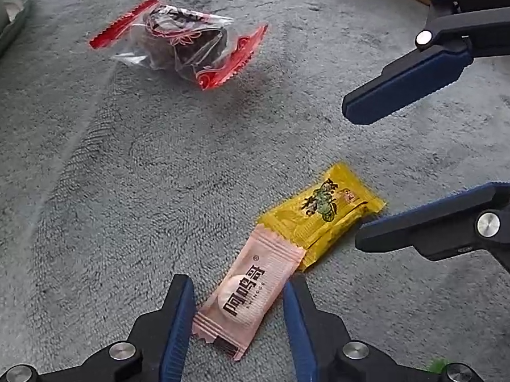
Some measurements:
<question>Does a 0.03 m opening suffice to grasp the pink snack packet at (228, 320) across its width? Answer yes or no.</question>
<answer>Yes</answer>
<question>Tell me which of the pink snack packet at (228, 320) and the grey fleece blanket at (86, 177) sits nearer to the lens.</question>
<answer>The pink snack packet</answer>
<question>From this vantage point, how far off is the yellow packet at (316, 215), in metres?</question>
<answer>About 0.131 m</answer>
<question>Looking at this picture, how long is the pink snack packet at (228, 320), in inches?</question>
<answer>About 1.8 in</answer>
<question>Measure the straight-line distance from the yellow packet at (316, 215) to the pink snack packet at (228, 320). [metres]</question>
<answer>About 0.051 m</answer>
